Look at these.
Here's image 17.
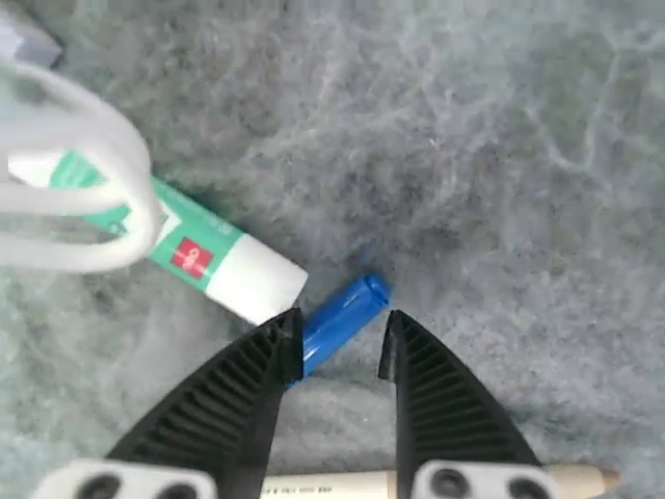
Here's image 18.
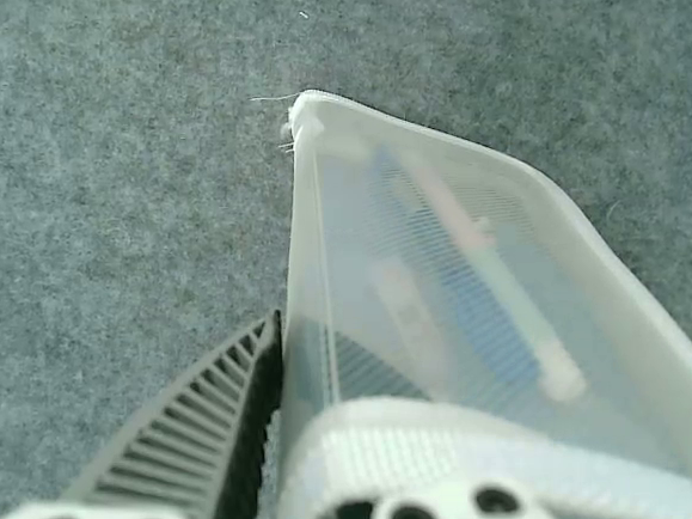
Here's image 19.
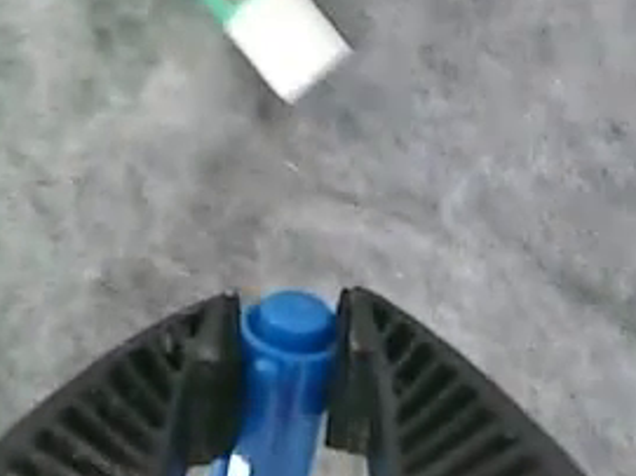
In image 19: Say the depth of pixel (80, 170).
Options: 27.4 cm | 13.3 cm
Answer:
27.4 cm
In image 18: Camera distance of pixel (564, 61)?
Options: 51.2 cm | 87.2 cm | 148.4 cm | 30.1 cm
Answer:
30.1 cm
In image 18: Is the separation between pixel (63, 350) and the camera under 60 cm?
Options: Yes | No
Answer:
Yes
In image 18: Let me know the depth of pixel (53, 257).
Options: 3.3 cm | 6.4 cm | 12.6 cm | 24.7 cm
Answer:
24.7 cm
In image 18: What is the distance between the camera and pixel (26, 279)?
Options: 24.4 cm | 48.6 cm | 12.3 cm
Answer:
24.4 cm
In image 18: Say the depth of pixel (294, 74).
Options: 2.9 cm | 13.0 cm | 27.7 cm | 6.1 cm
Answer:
27.7 cm
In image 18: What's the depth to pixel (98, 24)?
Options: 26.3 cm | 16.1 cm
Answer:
26.3 cm
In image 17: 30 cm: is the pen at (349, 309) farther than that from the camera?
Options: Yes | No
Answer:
No
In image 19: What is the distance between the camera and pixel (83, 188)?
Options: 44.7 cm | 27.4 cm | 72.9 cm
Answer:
27.4 cm
